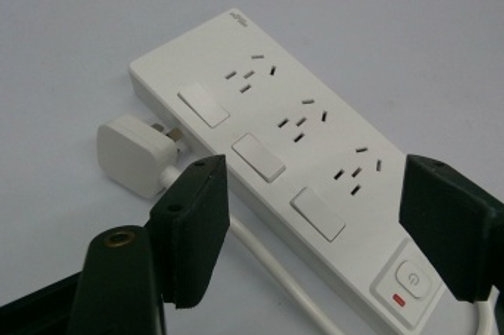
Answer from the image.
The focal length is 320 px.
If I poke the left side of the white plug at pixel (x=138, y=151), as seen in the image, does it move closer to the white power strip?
yes
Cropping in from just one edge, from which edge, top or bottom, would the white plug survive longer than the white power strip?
top
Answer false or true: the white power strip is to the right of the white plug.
true
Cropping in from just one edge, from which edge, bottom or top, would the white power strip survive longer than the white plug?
bottom
